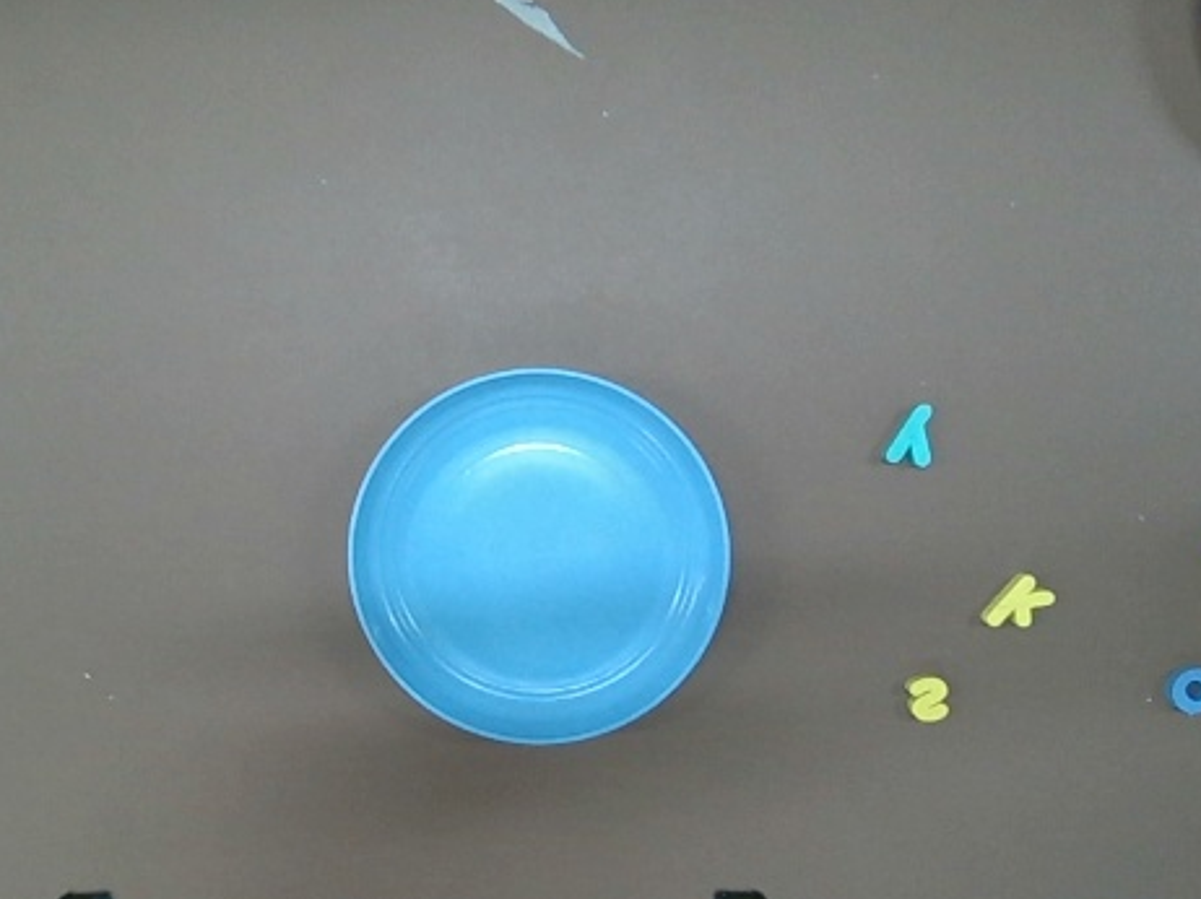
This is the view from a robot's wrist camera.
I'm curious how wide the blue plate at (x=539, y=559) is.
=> 0.197m
